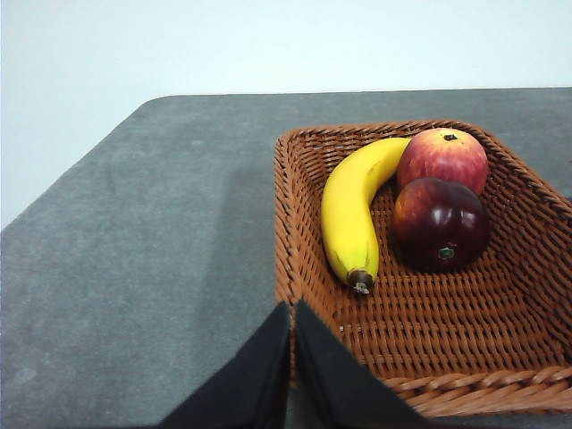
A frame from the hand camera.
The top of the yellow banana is 57 mm above the tabletop.
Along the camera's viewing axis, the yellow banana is 266 mm out.
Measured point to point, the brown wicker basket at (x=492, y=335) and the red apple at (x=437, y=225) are 75 mm apart.
